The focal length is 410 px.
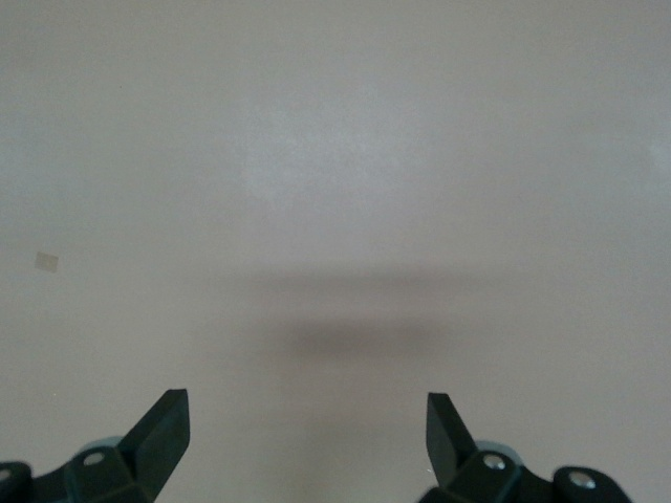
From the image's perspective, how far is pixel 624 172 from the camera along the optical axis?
550 millimetres

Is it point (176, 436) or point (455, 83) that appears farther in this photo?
point (455, 83)

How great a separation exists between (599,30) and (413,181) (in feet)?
1.020

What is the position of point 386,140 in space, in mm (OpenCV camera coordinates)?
(65, -151, 545)

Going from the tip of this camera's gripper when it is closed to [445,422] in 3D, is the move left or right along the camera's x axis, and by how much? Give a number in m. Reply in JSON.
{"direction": "right", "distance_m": 0.044}

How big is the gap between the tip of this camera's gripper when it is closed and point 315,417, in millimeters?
466

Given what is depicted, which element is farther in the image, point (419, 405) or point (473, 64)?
point (419, 405)

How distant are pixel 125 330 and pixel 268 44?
442 millimetres

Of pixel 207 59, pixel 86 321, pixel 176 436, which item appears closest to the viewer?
pixel 176 436

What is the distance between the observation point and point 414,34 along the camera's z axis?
0.529 meters

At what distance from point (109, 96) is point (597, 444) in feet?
2.795

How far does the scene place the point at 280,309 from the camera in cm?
57.2

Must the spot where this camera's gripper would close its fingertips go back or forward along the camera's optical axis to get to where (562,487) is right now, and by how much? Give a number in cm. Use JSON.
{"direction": "back", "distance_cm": 7.0}

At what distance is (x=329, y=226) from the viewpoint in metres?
0.558

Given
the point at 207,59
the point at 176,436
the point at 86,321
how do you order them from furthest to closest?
1. the point at 86,321
2. the point at 207,59
3. the point at 176,436

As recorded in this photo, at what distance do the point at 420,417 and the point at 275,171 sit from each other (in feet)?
1.346

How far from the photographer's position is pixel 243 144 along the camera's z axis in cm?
54.5

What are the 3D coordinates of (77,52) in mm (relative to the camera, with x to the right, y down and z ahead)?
(-345, -265, 530)

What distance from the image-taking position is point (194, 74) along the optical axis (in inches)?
21.02

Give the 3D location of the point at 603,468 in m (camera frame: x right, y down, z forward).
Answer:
(0.397, 0.324, 0.602)

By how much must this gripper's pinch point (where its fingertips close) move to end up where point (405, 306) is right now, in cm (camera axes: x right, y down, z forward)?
(10.5, 1.5, 40.8)

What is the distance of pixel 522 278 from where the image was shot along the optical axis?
22.36 inches

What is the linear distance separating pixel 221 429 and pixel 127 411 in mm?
141

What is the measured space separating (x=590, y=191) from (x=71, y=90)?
2.347 feet

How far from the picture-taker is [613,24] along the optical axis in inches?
20.78

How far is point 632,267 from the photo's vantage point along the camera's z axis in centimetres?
56.7
